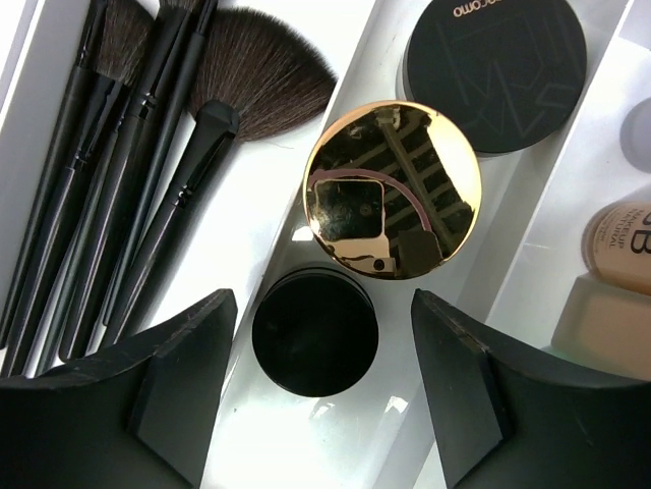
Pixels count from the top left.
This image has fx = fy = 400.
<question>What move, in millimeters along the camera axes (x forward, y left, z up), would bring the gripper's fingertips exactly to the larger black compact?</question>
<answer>(-12, -60, 83)</answer>
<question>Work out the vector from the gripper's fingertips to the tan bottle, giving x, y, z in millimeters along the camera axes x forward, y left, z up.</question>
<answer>(-1, -110, 20)</answer>
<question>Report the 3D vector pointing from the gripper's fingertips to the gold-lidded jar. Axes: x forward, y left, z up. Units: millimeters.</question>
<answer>(-26, -22, 37)</answer>
